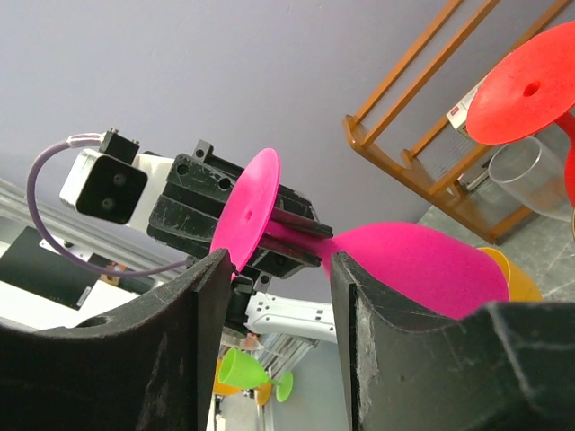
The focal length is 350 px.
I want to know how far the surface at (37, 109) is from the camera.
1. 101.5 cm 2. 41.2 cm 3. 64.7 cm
3
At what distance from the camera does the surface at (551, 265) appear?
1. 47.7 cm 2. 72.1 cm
1
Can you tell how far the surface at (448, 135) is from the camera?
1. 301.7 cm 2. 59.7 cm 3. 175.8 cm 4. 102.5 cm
2
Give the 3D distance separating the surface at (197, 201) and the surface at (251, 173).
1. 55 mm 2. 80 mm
1
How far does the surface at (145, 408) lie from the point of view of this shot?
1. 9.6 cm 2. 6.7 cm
2
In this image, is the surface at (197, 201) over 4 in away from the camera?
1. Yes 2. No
1
